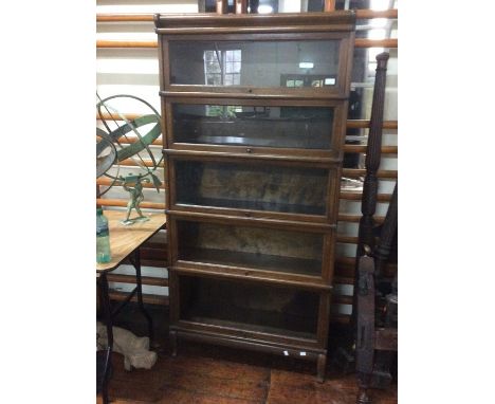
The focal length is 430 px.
breadth of the dark wooden object seen at x=253, y=177:
82 cm
the green metal figurine / the dark wooden object seen at x=253, y=177 larger:
the dark wooden object
the bookcase top moulding length:
85 cm
